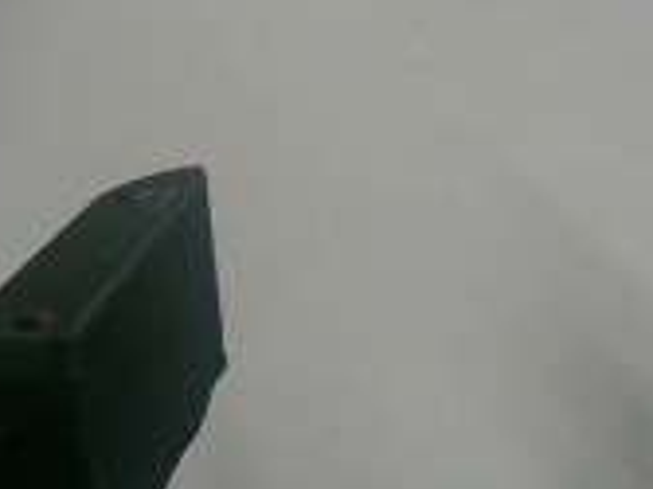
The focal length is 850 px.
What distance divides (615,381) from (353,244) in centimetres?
6.7

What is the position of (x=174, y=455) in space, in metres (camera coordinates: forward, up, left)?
(0.094, -0.023, 0.016)

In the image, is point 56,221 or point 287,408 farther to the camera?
point 56,221

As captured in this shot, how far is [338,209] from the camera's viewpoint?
200 millimetres

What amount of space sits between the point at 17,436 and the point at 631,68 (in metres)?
0.157

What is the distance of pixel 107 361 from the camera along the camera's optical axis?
7.9 cm

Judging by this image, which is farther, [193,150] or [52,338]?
[193,150]

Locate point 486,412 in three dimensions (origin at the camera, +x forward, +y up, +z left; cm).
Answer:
(15.9, -3.2, -3.1)

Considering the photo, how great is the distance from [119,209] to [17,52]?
0.207 metres

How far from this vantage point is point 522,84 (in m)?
0.198

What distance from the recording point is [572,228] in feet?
0.566

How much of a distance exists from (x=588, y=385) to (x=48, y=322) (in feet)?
0.354

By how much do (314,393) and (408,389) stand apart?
2.0cm

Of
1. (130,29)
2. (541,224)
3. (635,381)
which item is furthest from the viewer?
(130,29)

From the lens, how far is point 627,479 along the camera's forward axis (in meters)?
0.142

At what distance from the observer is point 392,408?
16.8 centimetres

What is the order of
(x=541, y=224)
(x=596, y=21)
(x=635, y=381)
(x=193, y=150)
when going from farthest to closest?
(x=193, y=150), (x=596, y=21), (x=541, y=224), (x=635, y=381)

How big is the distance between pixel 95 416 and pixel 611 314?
0.364 feet

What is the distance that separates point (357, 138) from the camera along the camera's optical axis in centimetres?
20.9

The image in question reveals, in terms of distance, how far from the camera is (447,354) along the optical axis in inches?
6.66

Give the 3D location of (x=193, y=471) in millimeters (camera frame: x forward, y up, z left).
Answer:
(179, -46, 26)

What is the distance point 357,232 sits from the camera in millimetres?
194
